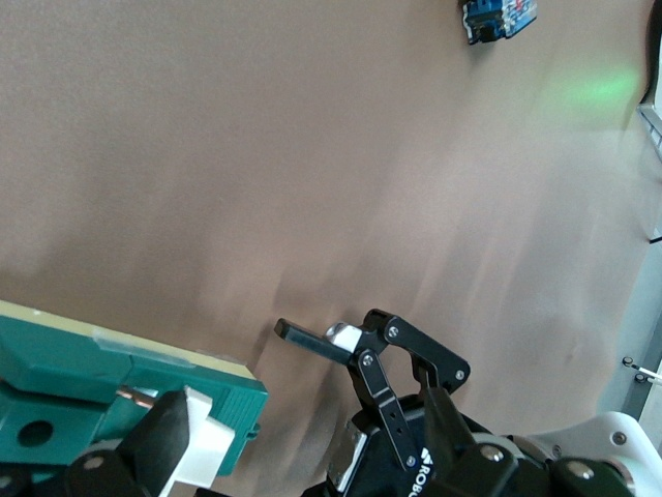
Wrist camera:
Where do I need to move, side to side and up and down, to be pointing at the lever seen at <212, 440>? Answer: 3.8 centimeters to the left, 1.7 centimeters down
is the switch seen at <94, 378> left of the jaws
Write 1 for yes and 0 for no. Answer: 1
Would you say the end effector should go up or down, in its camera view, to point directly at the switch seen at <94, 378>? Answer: up
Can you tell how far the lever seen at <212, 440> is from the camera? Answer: about 16.1 centimeters
